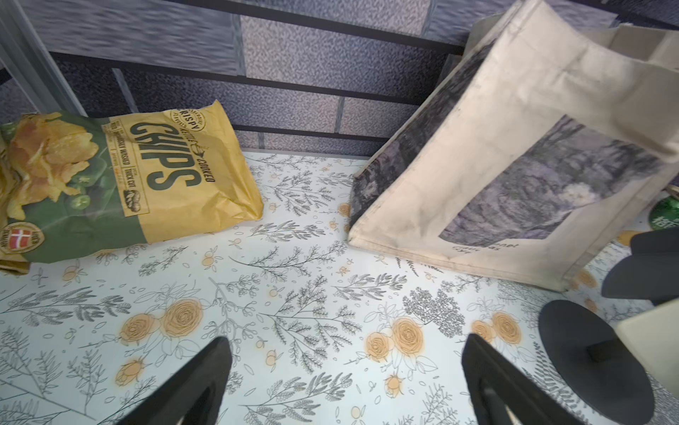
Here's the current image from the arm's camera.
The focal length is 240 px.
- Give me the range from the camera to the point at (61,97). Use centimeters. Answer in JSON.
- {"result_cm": 36.3}
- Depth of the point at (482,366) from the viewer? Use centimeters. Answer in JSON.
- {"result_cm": 8.0}
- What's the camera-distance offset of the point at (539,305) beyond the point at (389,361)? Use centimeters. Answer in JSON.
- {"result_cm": 8.5}
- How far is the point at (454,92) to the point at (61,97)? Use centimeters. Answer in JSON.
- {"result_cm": 58.4}
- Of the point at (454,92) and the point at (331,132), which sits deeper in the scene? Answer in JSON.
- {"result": "point at (331,132)"}
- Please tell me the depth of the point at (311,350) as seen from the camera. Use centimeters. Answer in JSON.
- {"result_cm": 26.4}
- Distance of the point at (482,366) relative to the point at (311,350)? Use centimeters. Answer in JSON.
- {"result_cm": 22.3}
